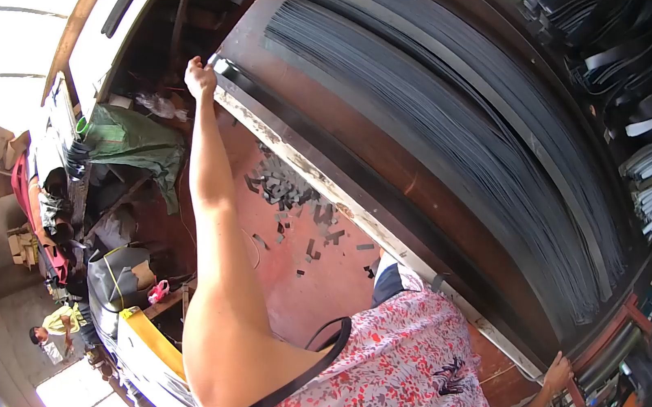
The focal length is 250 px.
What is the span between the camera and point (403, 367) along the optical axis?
0.22 metres

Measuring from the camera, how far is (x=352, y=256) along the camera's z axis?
143.8 centimetres

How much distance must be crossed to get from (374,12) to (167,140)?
1.53m

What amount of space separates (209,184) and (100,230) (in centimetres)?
228.3

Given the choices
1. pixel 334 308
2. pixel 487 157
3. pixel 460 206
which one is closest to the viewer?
pixel 487 157

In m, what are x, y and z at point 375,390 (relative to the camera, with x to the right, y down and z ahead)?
(0.045, 0.170, 0.177)

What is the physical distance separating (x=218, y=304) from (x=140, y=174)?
77.91 inches

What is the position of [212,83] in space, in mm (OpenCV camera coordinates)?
(-232, -245, 432)

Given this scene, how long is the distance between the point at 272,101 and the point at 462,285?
1.998 ft

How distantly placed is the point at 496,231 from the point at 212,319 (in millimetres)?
558

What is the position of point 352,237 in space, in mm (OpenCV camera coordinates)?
(149, 197, 1427)

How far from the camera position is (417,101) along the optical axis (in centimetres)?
45.9

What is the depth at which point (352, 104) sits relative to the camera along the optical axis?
0.51 metres

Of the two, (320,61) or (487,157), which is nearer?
(487,157)

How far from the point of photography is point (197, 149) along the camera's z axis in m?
0.37

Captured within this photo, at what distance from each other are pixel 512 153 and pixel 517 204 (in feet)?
0.36

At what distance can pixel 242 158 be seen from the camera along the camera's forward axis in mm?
1539

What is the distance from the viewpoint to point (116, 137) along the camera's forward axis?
1.14 metres

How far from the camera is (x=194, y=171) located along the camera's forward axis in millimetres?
349

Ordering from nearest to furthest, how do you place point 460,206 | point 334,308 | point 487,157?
point 487,157 < point 460,206 < point 334,308

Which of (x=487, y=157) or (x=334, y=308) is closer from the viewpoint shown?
(x=487, y=157)

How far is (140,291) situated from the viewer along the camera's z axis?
118.9 centimetres

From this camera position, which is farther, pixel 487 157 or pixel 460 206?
pixel 460 206
